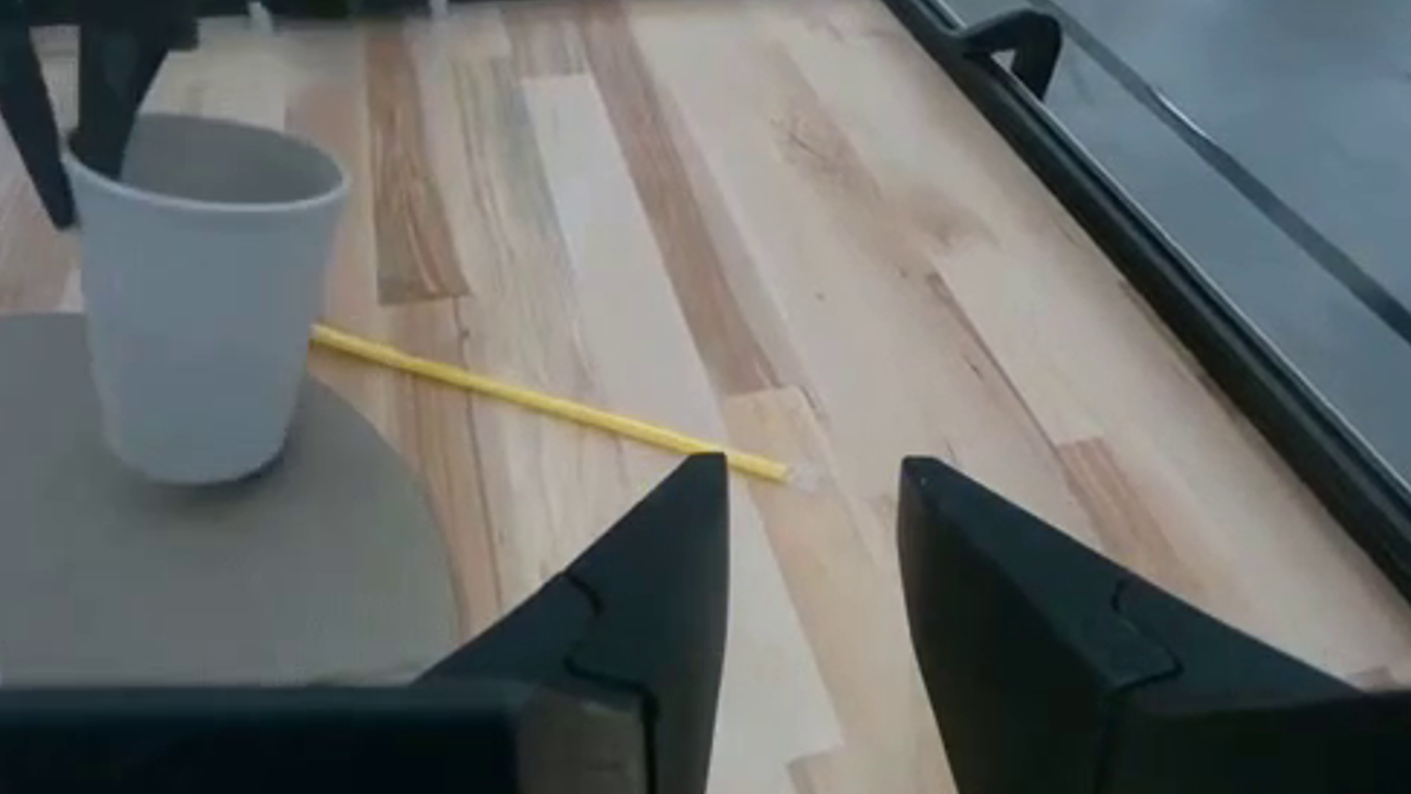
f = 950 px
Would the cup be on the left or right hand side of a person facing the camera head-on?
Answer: right
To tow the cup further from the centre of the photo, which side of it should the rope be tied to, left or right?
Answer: left
